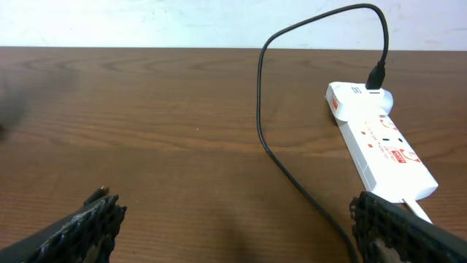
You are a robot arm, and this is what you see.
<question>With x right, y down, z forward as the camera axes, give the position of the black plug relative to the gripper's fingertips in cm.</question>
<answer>[17.9, -10.1, 19.4]</answer>
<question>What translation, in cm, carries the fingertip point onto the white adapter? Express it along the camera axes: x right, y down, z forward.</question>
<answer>[16.6, 1.1, 14.0]</answer>
